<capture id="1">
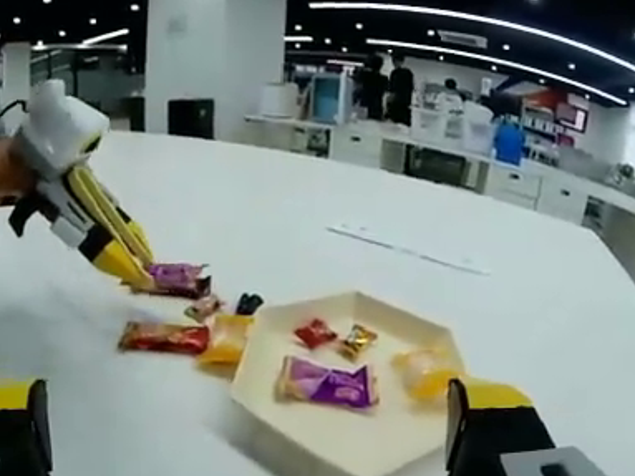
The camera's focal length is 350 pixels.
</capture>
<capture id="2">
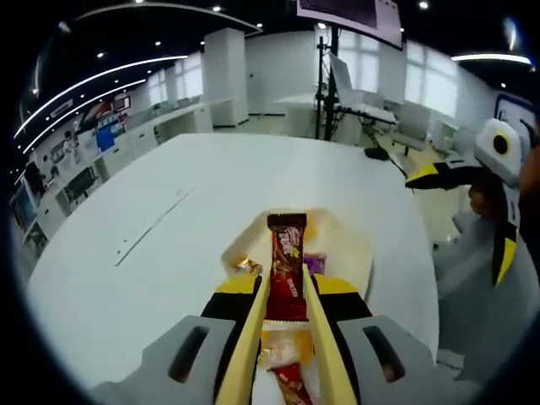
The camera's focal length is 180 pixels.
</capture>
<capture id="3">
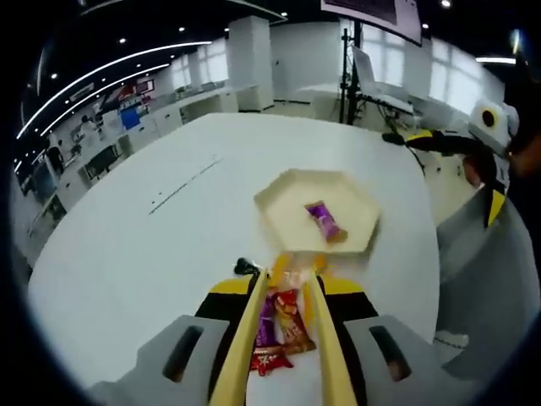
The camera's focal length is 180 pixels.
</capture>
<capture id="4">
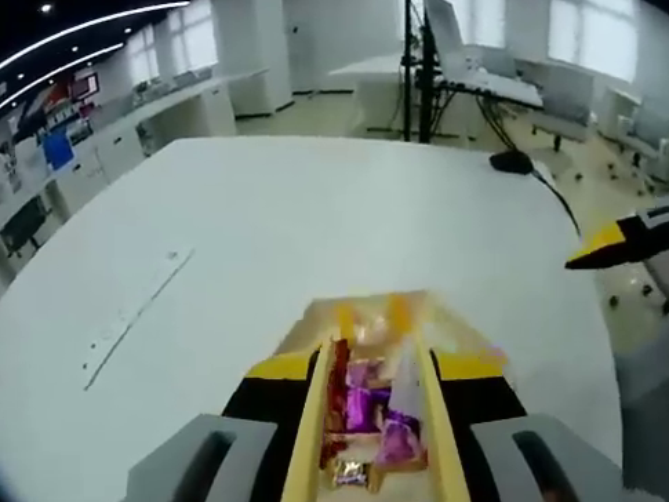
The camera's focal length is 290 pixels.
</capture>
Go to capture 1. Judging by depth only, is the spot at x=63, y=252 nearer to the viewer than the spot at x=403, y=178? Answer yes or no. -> Yes.
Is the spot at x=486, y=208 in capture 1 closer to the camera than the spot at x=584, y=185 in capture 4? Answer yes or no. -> Yes.
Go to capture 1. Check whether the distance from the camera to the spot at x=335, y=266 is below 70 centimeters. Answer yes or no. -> Yes.
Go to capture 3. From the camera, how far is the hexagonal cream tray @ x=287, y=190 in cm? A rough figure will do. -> 36 centimeters.
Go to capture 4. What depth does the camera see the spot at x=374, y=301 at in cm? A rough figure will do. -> 28 centimeters.
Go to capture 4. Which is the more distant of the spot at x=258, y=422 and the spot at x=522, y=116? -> The spot at x=522, y=116.
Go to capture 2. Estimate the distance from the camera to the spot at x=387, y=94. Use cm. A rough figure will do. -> 319 centimeters.
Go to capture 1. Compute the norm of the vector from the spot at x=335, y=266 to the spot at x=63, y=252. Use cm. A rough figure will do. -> 41 centimeters.
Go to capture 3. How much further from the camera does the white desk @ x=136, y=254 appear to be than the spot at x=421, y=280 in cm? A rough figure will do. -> 5 centimeters.
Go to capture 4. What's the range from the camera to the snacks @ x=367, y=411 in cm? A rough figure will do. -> 21 centimeters.
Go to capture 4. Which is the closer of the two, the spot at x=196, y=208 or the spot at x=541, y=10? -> The spot at x=196, y=208.
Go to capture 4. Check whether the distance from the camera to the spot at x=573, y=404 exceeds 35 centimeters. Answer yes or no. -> No.
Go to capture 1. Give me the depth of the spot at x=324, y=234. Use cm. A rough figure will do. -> 61 centimeters.
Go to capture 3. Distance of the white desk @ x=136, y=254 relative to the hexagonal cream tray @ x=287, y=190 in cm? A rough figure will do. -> 34 centimeters.
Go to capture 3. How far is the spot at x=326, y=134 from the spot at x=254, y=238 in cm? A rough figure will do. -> 50 centimeters.
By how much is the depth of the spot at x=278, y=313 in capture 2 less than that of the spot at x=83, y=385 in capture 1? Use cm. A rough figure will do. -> 12 centimeters.
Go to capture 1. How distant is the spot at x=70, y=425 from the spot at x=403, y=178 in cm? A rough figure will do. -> 112 centimeters.
